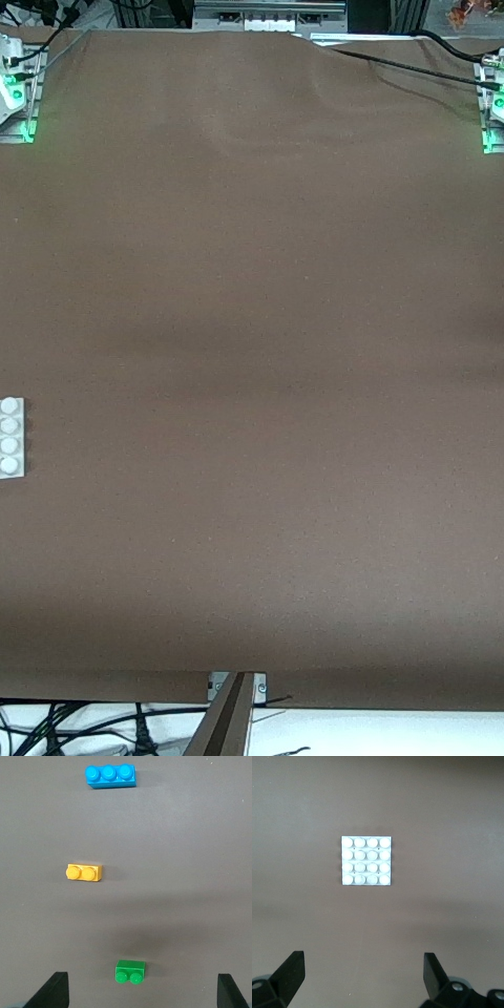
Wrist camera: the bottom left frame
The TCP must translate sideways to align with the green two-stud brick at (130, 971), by 5.6 cm to the left.
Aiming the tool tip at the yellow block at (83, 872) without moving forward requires 14.6 cm to the left and 5.2 cm up.
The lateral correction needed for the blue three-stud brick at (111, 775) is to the left.
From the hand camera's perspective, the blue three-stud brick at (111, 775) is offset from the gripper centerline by 23.9 cm up.
